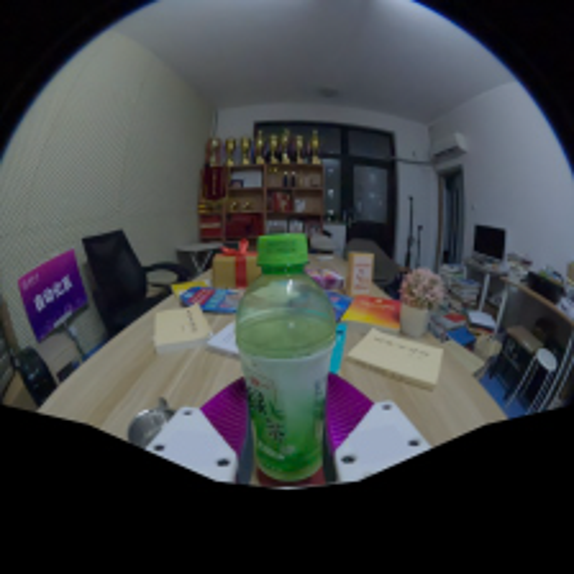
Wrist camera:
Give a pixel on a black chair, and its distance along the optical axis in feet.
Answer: column 114, row 265, 3.6 feet
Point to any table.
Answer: column 129, row 360
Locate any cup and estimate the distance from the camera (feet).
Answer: column 418, row 319, 1.4 feet
